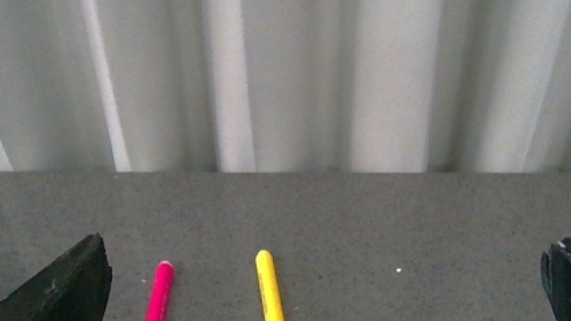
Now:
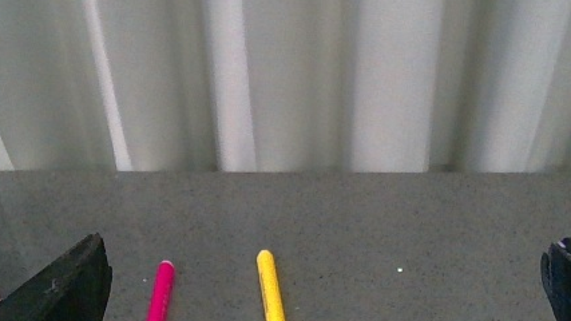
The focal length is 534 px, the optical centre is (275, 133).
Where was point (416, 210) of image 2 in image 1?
[415, 210]
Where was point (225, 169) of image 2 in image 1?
[224, 169]
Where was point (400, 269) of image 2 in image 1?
[399, 269]
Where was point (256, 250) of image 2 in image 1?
[255, 251]
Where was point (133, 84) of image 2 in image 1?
[131, 85]
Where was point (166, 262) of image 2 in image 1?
[165, 263]
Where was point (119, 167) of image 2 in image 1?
[118, 168]
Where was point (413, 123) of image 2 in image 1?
[412, 124]
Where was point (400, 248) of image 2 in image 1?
[399, 248]
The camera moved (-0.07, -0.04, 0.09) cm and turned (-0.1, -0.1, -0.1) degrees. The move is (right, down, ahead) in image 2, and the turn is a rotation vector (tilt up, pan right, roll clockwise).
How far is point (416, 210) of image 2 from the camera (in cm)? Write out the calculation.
In image 1: (415, 210)
Lens distortion: small
Corrected for the turn = (415, 210) rotated by (0.1, 0.1, 0.1) degrees = (416, 209)
Shift in y = 209 − 210 = -1 px, too small to triangulate
Depth ≈ 57.5 cm
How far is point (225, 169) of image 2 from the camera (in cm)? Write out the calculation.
In image 1: (224, 169)
Lens distortion: small
Corrected for the turn = (224, 169) rotated by (0.1, 0.1, 0.1) degrees = (225, 168)
Shift in y = 168 − 169 = -1 px, too small to triangulate
Depth ≈ 66.8 cm
